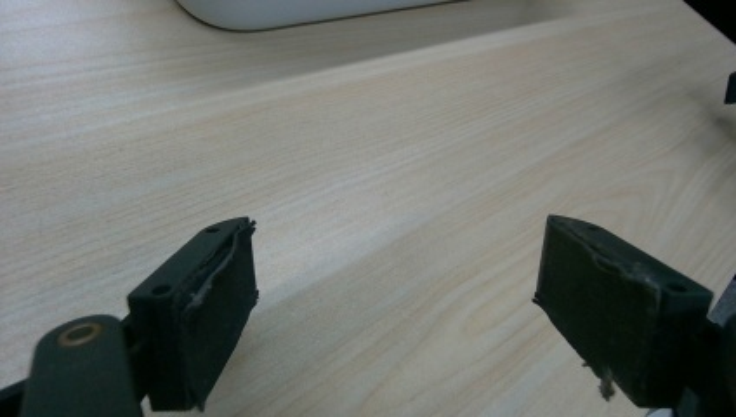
The spot at (230, 263) is at a depth of 3.2 in.
A string stretched from the spot at (367, 357) to the spot at (261, 344) would measure 1.4 in.
Looking through the camera, the spot at (327, 84) is about 7.3 in away.
The depth of the spot at (264, 167) is 5.9 in.
